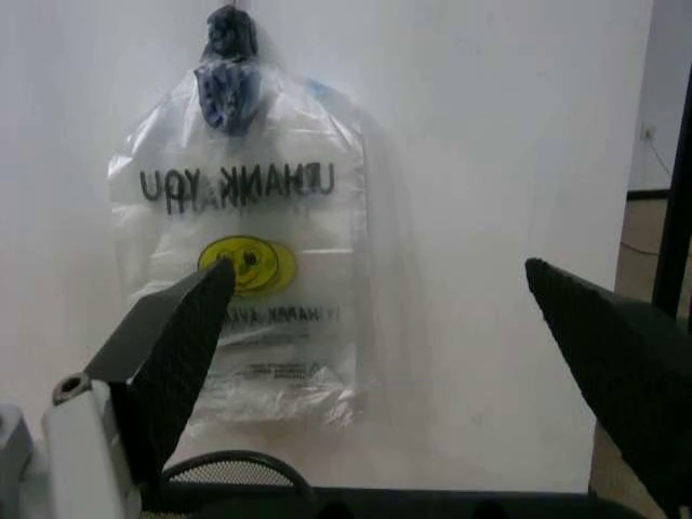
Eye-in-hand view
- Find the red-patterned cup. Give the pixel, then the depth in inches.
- This photo doesn't show any red-patterned cup.
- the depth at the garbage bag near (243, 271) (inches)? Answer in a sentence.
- The camera is separated from the garbage bag near (243, 271) by 19 inches.
